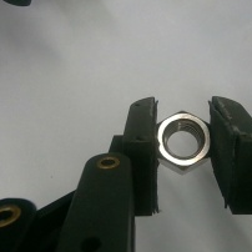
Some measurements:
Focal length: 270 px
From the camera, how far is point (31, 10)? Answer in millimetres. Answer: 215 mm
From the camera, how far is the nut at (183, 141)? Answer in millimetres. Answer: 126 mm
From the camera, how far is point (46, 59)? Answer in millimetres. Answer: 190 mm
